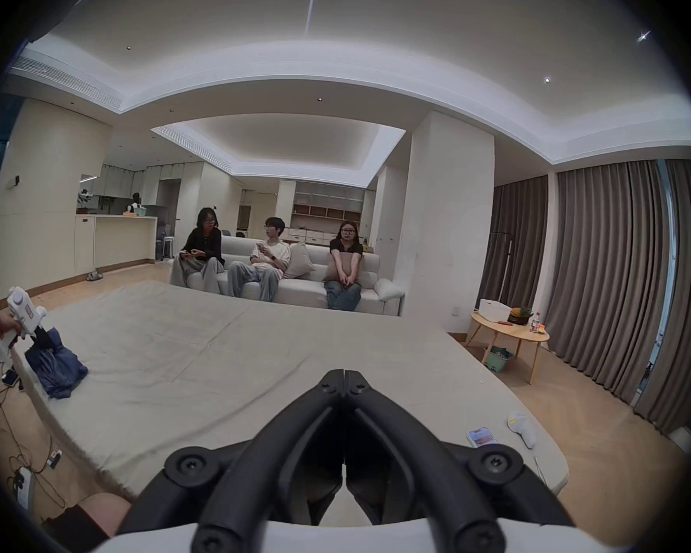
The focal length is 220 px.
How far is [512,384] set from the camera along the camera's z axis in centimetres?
133.2

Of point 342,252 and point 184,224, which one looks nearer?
point 342,252

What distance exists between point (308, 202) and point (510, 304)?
5.224m

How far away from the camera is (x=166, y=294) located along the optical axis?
39.40 inches

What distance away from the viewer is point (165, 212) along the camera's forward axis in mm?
4443

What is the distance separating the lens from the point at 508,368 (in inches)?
62.89

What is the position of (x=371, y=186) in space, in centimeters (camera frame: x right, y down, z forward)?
(68.1, -235.7, 547.4)

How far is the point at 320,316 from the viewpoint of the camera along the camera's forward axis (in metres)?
1.134

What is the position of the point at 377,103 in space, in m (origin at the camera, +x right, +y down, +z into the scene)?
(0.340, -1.776, 1.814)

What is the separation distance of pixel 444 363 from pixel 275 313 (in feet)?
2.653

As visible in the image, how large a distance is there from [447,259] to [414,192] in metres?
0.792

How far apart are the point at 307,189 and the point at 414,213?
14.167 feet

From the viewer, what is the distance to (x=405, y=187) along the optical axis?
3803mm

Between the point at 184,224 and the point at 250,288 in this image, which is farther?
the point at 184,224

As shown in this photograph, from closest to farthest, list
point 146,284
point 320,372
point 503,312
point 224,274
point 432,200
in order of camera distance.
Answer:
point 320,372, point 146,284, point 503,312, point 432,200, point 224,274

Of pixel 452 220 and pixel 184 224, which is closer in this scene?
pixel 452 220

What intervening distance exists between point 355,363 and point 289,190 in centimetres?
582.8

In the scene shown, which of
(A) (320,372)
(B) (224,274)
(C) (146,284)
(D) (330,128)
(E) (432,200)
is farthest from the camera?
(D) (330,128)

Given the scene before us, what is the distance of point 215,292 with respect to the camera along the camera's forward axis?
6.675 feet

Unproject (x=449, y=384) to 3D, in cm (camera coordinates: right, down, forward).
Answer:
(34.4, 35.3, 62.5)

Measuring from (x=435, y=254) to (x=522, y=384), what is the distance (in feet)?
4.737

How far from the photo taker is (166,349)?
54.0 centimetres

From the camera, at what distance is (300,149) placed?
13.523 feet
